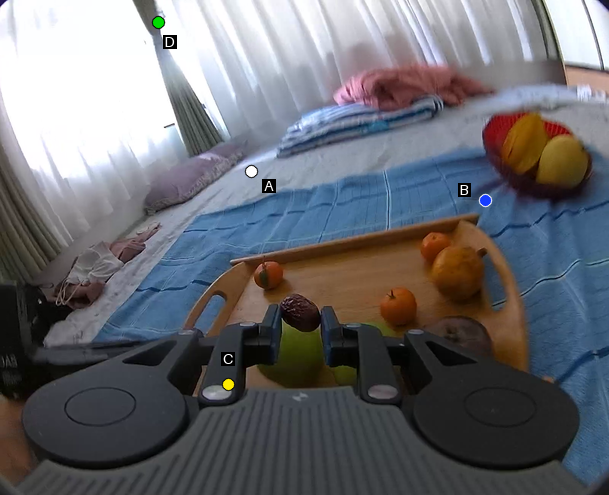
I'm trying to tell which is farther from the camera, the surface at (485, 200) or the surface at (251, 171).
surface at (251, 171)
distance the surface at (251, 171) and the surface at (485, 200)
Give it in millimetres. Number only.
1014
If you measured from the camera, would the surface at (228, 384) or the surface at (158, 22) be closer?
surface at (228, 384)
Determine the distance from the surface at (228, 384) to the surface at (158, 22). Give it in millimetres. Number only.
2088
